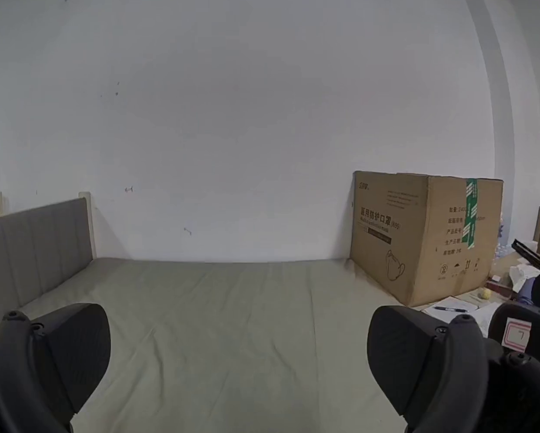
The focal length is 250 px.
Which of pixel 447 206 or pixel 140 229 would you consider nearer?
pixel 447 206

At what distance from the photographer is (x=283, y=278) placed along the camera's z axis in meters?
1.143

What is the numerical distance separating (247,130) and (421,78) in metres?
1.228

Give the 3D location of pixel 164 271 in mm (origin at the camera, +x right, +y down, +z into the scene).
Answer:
(-513, 282, 1129)

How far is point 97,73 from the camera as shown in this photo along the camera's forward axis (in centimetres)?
103.2

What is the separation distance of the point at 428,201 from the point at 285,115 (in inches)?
32.55

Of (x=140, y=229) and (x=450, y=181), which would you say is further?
(x=140, y=229)

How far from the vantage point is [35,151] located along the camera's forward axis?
3.436ft

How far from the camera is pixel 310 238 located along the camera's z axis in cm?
138.1

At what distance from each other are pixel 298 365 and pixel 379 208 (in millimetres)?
796

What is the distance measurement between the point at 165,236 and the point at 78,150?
2.432 ft

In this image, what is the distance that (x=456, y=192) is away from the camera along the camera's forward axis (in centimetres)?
77.2

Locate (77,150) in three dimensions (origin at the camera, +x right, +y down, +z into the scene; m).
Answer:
(-1.115, -0.365, 1.103)

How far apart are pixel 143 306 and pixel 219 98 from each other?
1.050 m

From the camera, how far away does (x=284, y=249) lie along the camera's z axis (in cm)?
137.2

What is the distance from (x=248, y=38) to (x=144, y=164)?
35.59 inches

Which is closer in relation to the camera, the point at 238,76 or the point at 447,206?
the point at 447,206

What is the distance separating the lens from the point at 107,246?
48.53 inches

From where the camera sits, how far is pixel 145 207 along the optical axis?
1228mm

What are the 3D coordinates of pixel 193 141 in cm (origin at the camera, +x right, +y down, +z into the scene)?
(-39.4, -38.6, 120.0)

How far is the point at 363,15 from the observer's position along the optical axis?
3.805ft
